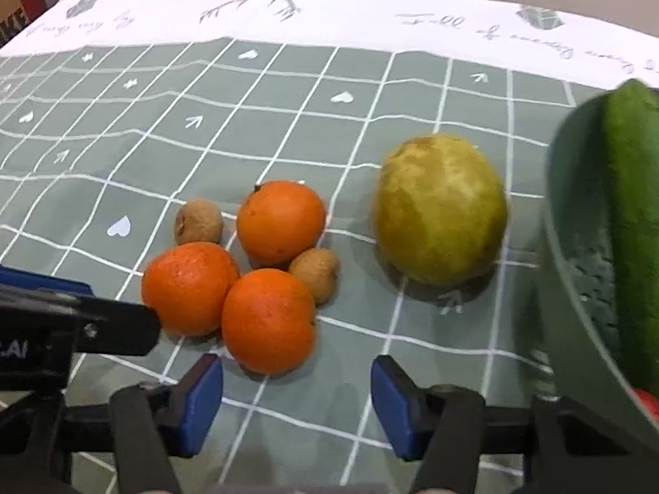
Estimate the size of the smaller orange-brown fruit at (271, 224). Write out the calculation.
Real size ≈ 4.2 cm
Endpoints: (242, 243), (318, 195)
Size in pixels = sqrt((318 - 242)^2 + (243 - 195)^2) = 90 px
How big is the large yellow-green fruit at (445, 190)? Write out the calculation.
Real size ≈ 6.5 cm
Endpoints: (425, 283), (457, 137)
Size in pixels = sqrt((457 - 425)^2 + (283 - 137)^2) = 149 px
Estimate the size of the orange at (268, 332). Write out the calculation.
Real size ≈ 4.3 cm
Endpoints: (268, 268), (268, 375)
Size in pixels = 375 - 268 = 107 px
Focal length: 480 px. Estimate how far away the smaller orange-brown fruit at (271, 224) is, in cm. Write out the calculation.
Distance = focal length * real size / size in pixels = 480 * 4.2 / 90 = 22.4 cm
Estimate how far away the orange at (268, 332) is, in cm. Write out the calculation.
Distance = focal length * real size / size in pixels = 480 * 4.3 / 107 = 19.3 cm
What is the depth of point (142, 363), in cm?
21.9
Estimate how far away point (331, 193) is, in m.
0.265
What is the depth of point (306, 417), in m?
0.193
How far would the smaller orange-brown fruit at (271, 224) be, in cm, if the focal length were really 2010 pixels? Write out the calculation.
Distance = focal length * real size / size in pixels = 2010 * 4.2 / 90 = 93.8 cm
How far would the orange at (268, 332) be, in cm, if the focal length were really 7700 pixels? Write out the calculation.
Distance = focal length * real size / size in pixels = 7700 * 4.3 / 107 = 309.4 cm
